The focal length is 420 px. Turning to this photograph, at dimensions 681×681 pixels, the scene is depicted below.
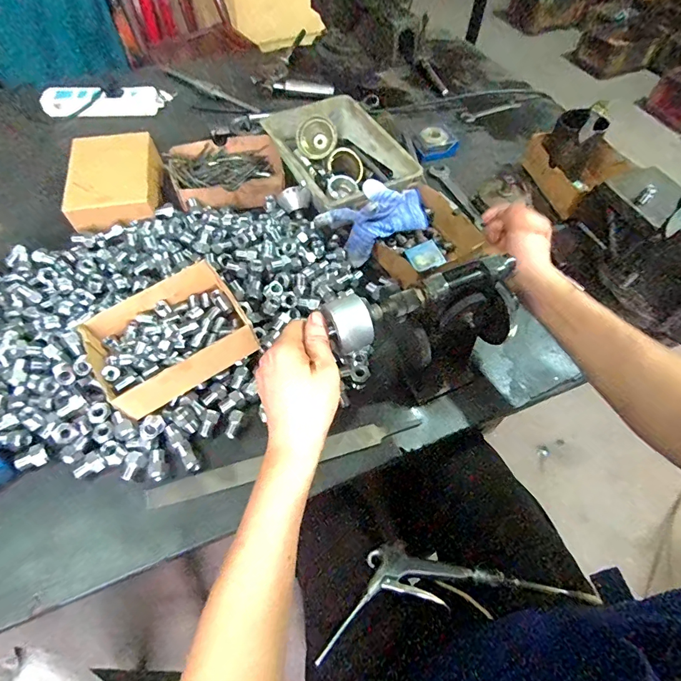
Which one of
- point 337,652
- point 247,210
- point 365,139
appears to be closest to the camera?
point 337,652

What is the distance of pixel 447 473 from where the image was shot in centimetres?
59.0

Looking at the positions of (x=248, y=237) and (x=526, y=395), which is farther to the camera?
(x=248, y=237)

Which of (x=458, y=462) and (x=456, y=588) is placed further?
(x=458, y=462)

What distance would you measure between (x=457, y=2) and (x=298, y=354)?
1964 millimetres

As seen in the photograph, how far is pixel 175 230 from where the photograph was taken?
60.0 cm

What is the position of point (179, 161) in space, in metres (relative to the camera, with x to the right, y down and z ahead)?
(-0.258, -0.287, 0.668)

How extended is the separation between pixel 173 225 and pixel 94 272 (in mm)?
125

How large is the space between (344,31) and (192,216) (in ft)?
2.01

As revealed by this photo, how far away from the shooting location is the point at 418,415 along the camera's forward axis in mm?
495

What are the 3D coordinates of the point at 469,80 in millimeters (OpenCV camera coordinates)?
(292, -587, 943)

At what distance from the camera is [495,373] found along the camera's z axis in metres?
0.53

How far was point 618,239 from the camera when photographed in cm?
58.5

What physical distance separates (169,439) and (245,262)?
9.71 inches

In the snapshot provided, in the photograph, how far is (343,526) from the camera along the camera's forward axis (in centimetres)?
56.4

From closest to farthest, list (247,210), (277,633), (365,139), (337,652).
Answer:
(277,633) < (337,652) < (247,210) < (365,139)

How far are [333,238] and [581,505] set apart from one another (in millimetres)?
938

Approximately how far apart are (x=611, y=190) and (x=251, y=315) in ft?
1.68

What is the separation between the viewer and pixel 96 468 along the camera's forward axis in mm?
428

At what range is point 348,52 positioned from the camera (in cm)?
92.7

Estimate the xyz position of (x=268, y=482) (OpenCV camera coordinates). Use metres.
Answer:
(-0.053, 0.104, 0.306)

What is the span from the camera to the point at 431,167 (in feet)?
2.49

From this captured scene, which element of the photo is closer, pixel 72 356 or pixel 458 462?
pixel 72 356
